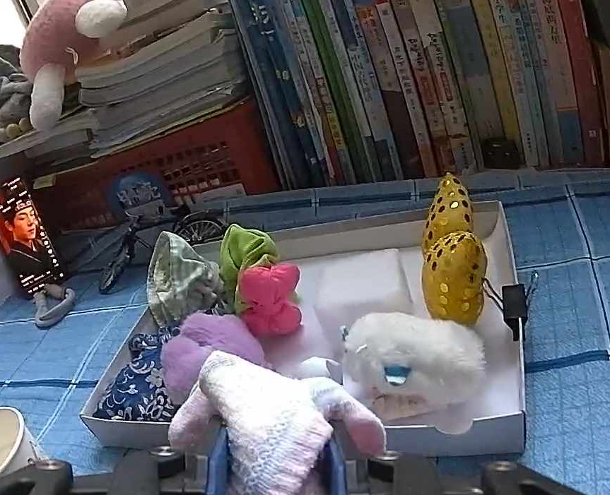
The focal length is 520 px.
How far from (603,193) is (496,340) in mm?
230

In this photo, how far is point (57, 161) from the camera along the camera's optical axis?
2.165ft

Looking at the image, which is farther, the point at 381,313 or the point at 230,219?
the point at 230,219

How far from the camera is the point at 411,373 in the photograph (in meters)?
0.275

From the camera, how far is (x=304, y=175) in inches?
23.68

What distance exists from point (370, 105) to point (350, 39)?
7.7 centimetres

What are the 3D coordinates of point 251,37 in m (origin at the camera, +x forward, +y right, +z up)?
(0.528, -0.054, 0.224)

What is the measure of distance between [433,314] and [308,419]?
230mm

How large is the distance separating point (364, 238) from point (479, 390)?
224mm

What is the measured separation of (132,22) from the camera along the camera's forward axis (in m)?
0.546

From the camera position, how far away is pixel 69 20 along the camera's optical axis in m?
0.555

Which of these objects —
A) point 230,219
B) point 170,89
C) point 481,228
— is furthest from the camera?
point 230,219

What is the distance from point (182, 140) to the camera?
0.591 m

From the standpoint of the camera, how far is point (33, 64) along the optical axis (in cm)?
58.0

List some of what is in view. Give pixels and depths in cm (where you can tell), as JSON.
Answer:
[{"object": "lit phone", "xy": [22, 237], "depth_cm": 65.5}, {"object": "white plush", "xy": [415, 354], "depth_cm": 27.7}, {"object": "red crate", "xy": [196, 163], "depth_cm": 61.2}, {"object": "shallow white box", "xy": [493, 417]}, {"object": "pink-and-white knitted glove", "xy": [273, 417], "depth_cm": 12.0}]

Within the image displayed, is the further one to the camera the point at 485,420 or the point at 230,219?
the point at 230,219

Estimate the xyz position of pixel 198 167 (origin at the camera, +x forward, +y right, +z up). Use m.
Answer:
(0.611, -0.124, 0.097)

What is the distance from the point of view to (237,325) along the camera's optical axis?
1.238ft
